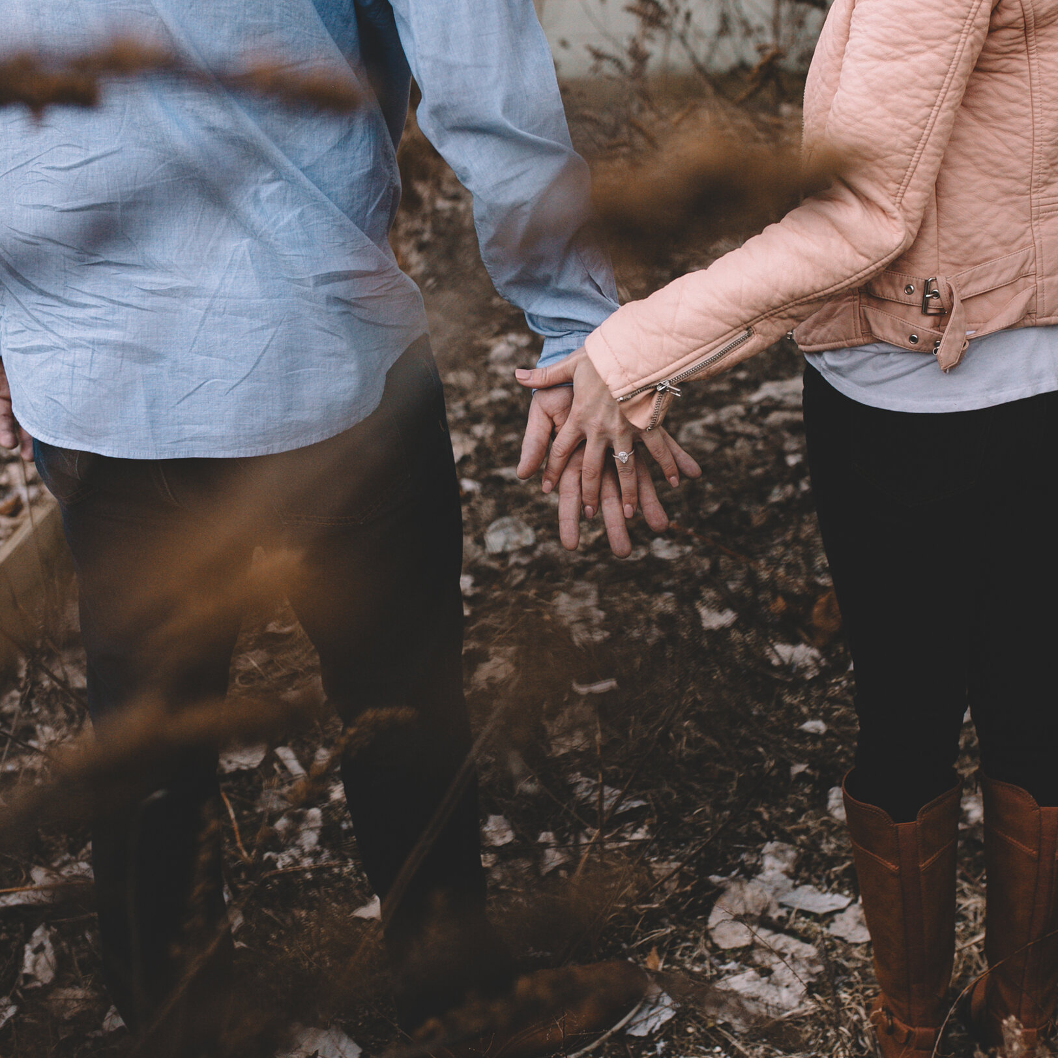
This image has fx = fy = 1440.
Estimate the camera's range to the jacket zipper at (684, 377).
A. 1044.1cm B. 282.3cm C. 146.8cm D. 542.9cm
C
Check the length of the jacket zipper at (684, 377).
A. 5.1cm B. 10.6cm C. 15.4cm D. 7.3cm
C
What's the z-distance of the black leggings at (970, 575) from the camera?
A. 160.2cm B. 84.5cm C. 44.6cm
A
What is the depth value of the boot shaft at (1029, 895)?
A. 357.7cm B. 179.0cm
B
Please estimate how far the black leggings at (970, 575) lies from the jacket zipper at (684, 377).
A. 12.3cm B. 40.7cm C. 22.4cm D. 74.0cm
B
